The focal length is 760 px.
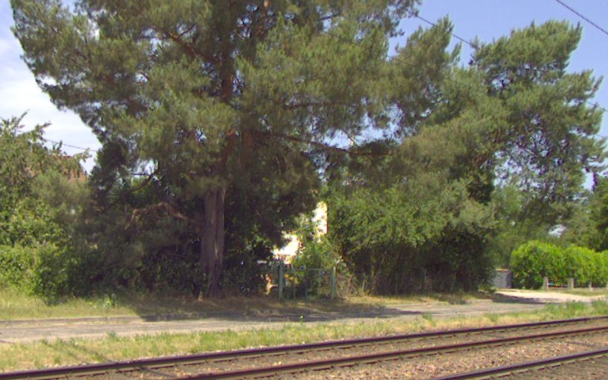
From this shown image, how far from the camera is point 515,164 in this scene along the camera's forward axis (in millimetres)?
36950

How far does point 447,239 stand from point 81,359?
30007 millimetres

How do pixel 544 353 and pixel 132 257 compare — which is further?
pixel 132 257

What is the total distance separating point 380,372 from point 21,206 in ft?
80.7

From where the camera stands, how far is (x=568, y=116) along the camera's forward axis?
3819cm

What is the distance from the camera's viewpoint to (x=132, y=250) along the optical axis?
22.5 m

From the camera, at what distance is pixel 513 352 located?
15765mm

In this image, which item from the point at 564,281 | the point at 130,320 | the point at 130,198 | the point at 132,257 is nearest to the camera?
the point at 130,320

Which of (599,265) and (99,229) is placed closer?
(99,229)

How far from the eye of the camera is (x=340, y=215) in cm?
3553

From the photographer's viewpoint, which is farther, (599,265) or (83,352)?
(599,265)

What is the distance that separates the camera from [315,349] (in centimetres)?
1483

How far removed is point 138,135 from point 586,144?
23.9 metres

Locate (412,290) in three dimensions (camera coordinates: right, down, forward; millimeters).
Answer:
(4915, 4549, 37042)

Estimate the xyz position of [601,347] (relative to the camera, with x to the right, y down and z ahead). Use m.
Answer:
(6.39, 3.39, 18.23)

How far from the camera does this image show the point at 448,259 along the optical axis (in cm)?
3919

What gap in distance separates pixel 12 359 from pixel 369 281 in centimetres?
2471

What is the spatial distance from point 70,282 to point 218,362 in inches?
679

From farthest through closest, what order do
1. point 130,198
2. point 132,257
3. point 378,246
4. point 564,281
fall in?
point 564,281
point 378,246
point 130,198
point 132,257

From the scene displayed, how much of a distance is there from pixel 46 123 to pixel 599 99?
23604 mm

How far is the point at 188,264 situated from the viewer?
24.9 metres

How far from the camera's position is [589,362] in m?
15.4

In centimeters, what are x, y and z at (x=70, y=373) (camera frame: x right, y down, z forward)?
(-330, 251, 1029)
